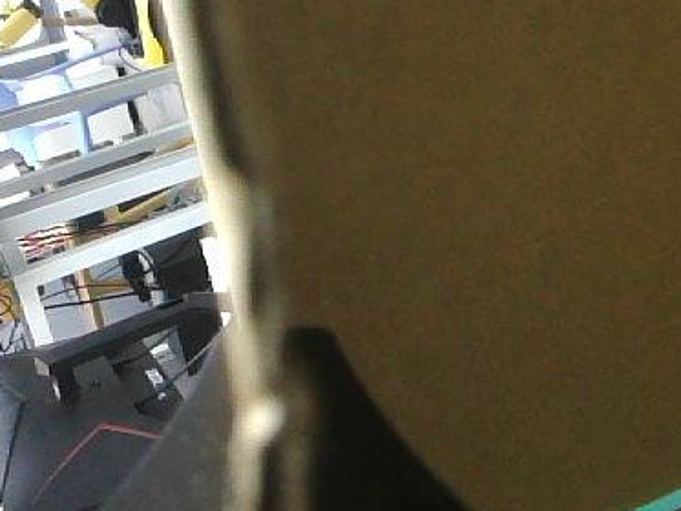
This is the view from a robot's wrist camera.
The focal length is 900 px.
Depth to the surface at x=123, y=422, please. 5.2 feet
Find the real distance, not the image one, between the surface at x=41, y=500 and the surface at x=241, y=393. 4.8 feet
From the surface at x=0, y=280, how far is the surface at x=329, y=460? 7.5 feet
Where along the depth axis is the surface at x=241, y=393, counting from the camera? 0.3 feet
which one closer to camera, the surface at x=389, y=477 or the surface at x=0, y=280? The surface at x=389, y=477
